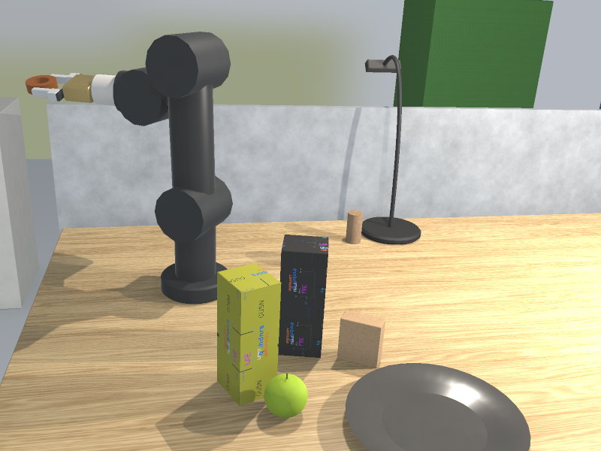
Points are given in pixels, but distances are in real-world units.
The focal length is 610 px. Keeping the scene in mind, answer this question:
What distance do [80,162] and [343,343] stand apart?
82.6 centimetres

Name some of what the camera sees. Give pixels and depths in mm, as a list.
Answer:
- plate (433, 411): 925 mm
- box (303, 295): 1006 mm

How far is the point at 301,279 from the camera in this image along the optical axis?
39.21 inches

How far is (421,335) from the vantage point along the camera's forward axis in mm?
1133

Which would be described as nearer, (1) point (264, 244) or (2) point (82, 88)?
(2) point (82, 88)

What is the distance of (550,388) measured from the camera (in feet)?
3.280

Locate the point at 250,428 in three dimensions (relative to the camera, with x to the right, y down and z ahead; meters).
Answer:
(-0.071, 0.290, 0.876)

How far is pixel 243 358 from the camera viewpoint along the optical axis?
891 millimetres

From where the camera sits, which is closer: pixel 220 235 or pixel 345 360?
pixel 345 360

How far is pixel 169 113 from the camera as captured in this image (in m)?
1.115

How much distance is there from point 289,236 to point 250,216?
1.947 feet

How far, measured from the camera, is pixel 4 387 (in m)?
0.934

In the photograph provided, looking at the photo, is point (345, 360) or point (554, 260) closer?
point (345, 360)

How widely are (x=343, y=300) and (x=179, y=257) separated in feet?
1.116

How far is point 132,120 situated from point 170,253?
1.156 ft

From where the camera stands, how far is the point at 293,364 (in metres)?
1.027

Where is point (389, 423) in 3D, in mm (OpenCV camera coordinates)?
(130, 289, 895)

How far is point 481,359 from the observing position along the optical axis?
3.508 feet
